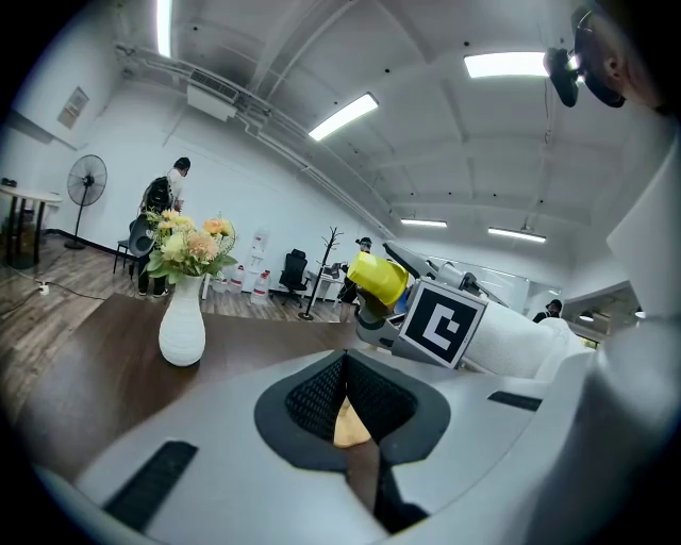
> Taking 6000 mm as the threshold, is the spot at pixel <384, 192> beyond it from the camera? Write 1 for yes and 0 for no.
0
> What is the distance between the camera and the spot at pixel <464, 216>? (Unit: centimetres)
Close to 363.3 cm.
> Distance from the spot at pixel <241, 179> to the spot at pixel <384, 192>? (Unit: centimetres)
Somewhere around 365.6 cm.
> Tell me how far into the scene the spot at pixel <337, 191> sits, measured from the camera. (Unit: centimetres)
327.2 cm or so.
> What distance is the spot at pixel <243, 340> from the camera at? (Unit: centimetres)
Looks like 41.0 cm.
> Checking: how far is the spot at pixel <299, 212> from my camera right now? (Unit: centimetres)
It's about 328.3 cm away.
